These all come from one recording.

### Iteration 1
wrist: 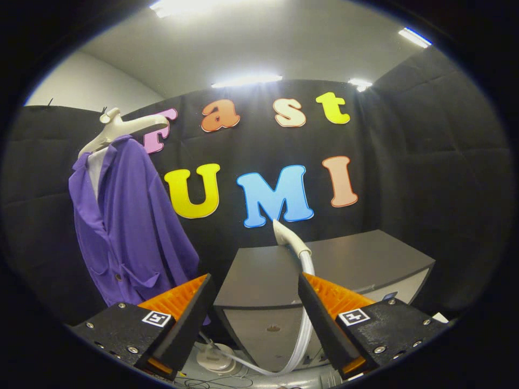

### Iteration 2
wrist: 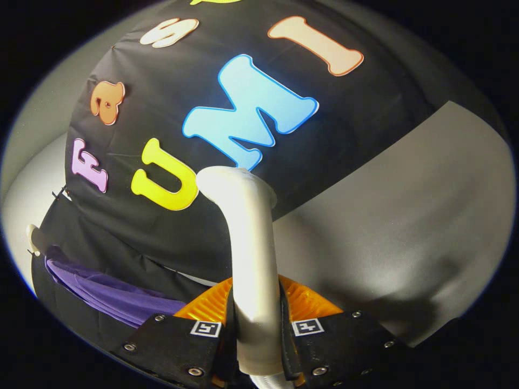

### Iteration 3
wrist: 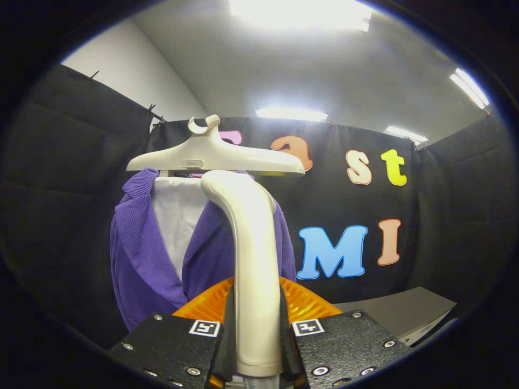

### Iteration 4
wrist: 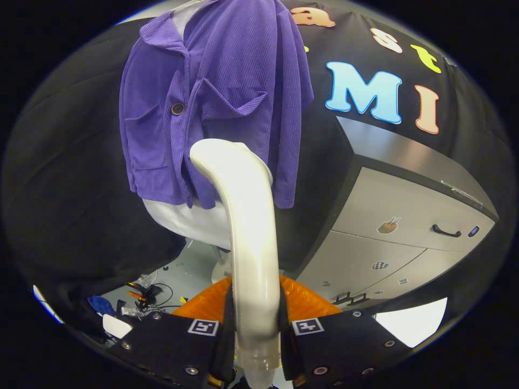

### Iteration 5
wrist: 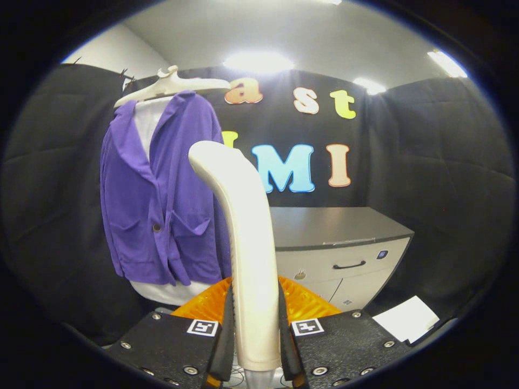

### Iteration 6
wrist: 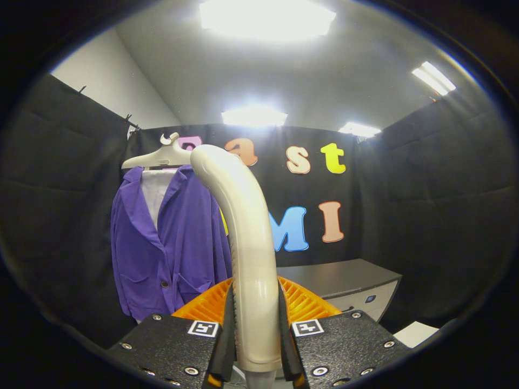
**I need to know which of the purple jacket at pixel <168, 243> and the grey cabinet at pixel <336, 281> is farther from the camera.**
Between the purple jacket at pixel <168, 243> and the grey cabinet at pixel <336, 281>, the greater distance from the camera belongs to the grey cabinet.

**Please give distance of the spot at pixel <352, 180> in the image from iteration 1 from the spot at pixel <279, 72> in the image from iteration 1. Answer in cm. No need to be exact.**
The straight-line distance between the spot at pixel <352, 180> in the image from iteration 1 and the spot at pixel <279, 72> in the image from iteration 1 is 277 cm.

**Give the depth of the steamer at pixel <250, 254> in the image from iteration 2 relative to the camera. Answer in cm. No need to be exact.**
The steamer at pixel <250, 254> in the image from iteration 2 lies at roughly 11 cm from the camera.

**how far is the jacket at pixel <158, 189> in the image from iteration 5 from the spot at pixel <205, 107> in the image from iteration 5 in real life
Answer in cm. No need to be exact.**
The spot at pixel <205, 107> in the image from iteration 5 and the jacket at pixel <158, 189> in the image from iteration 5 are 25 cm apart.

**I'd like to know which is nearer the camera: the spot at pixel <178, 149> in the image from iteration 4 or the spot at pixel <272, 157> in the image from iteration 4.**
For the spot at pixel <178, 149> in the image from iteration 4 versus the spot at pixel <272, 157> in the image from iteration 4, closer to the camera is the spot at pixel <178, 149> in the image from iteration 4.

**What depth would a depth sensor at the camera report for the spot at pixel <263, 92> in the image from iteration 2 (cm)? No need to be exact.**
In camera coordinates, the spot at pixel <263, 92> in the image from iteration 2 has a depth of 40 cm.

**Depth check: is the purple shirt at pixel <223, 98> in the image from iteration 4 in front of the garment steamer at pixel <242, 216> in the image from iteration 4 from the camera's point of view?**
nope

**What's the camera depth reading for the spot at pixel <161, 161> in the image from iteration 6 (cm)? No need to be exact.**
Relative to the camera, the spot at pixel <161, 161> in the image from iteration 6 sits at a depth of 49 cm.

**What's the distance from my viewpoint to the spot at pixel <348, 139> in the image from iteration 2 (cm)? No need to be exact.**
Seen from the camera, the spot at pixel <348, 139> in the image from iteration 2 lies at a depth of 46 cm.

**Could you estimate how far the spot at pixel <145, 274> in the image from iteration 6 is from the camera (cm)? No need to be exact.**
Relative to the camera, the spot at pixel <145, 274> in the image from iteration 6 sits at a depth of 37 cm.

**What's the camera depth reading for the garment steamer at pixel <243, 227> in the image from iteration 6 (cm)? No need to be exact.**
The range from the camera to the garment steamer at pixel <243, 227> in the image from iteration 6 is 11 cm.

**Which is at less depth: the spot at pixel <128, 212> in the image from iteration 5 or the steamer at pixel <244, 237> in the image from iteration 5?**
Of the spot at pixel <128, 212> in the image from iteration 5 and the steamer at pixel <244, 237> in the image from iteration 5, the lower depth value goes to the steamer at pixel <244, 237> in the image from iteration 5.

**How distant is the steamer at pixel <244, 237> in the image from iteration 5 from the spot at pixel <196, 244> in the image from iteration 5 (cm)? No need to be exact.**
The distance of the spot at pixel <196, 244> in the image from iteration 5 from the steamer at pixel <244, 237> in the image from iteration 5 is about 32 cm.

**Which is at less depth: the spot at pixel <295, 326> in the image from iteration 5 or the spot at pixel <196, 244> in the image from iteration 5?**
The spot at pixel <295, 326> in the image from iteration 5 and the spot at pixel <196, 244> in the image from iteration 5 differ in depth, and the closer of them is the spot at pixel <295, 326> in the image from iteration 5.

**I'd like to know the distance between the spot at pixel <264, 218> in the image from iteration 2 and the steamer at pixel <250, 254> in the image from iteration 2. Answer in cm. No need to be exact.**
As the crow flies, the spot at pixel <264, 218> in the image from iteration 2 to the steamer at pixel <250, 254> in the image from iteration 2 is 3 cm.

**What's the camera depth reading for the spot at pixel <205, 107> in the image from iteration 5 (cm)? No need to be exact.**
The spot at pixel <205, 107> in the image from iteration 5 is at a depth of 37 cm.

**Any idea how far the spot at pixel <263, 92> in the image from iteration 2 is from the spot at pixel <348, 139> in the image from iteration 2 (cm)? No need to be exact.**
The spot at pixel <263, 92> in the image from iteration 2 and the spot at pixel <348, 139> in the image from iteration 2 are 29 cm apart.

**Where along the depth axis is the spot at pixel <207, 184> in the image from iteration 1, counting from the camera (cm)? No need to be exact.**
The distance from the camera to the spot at pixel <207, 184> in the image from iteration 1 is 86 cm.

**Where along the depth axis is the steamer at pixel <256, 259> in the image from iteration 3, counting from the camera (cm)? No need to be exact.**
The camera depth at the steamer at pixel <256, 259> in the image from iteration 3 is 10 cm.

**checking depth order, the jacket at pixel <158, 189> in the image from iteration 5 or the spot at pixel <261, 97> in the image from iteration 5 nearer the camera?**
Looking at the jacket at pixel <158, 189> in the image from iteration 5 and the spot at pixel <261, 97> in the image from iteration 5, what sits nearer the lens is the jacket at pixel <158, 189> in the image from iteration 5.

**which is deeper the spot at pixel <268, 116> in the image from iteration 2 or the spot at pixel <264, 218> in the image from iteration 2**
Out of the spot at pixel <268, 116> in the image from iteration 2 and the spot at pixel <264, 218> in the image from iteration 2, the one further from the camera is the spot at pixel <268, 116> in the image from iteration 2.

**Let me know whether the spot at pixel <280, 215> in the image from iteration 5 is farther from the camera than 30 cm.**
yep

